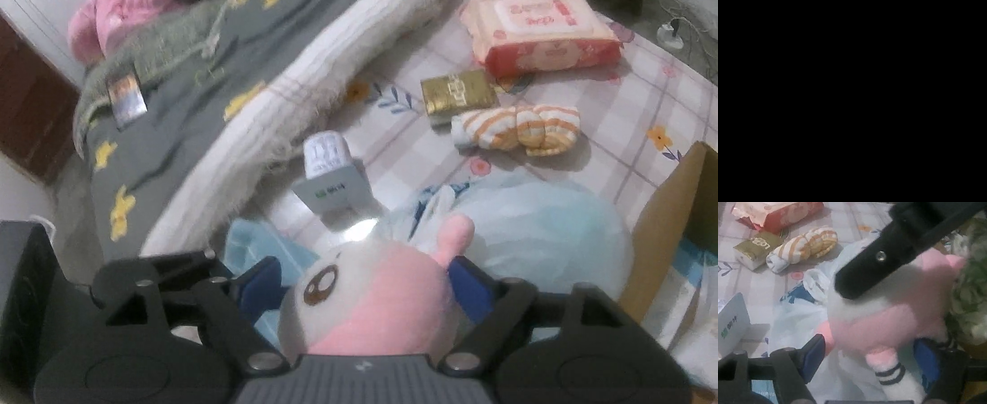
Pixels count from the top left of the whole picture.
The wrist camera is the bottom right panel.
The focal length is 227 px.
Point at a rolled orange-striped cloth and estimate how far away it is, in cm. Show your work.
Position in the image: (803, 247)
Edge pixels: (796, 236), (806, 260)
Size in pixels = √((806 − 796)² + (260 − 236)²) = 26 px
True size ≈ 4.1 cm
Depth = focal length × true size ÷ size in pixels = 227 × 4.1 ÷ 26 = 35.8 cm
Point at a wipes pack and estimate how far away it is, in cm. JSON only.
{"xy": [779, 206], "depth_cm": 39.1}
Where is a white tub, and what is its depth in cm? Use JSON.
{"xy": [719, 319], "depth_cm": 19.3}
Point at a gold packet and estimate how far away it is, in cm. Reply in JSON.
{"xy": [758, 246], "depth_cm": 32.6}
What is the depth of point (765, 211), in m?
0.369
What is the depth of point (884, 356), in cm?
13.2
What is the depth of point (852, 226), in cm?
49.8
